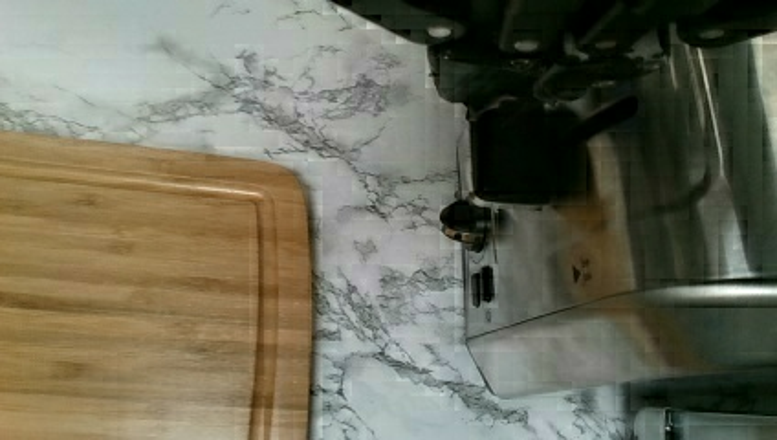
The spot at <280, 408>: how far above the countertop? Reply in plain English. The spot at <280, 408> is 1.9 centimeters above the countertop.
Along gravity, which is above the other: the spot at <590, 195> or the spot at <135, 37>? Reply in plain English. The one that's higher is the spot at <590, 195>.
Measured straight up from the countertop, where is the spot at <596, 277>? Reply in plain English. Relative to the countertop, the height of the spot at <596, 277> is 15.0 centimeters.
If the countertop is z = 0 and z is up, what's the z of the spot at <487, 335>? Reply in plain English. Measured up from the countertop, the spot at <487, 335> is at 5.7 centimeters.
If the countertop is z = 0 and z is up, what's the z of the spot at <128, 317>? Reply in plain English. Relative to the countertop, the height of the spot at <128, 317> is 1.9 centimeters.
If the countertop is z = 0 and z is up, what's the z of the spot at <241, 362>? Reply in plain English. Measured up from the countertop, the spot at <241, 362> is at 1.9 centimeters.
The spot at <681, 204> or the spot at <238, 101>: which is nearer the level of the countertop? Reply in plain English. Of the spot at <681, 204> and the spot at <238, 101>, the spot at <238, 101> is lower.
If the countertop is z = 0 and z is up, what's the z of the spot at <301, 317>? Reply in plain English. Relative to the countertop, the height of the spot at <301, 317> is 1.9 centimeters.
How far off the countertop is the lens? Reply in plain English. The lens's height over the countertop is 30.4 centimeters.
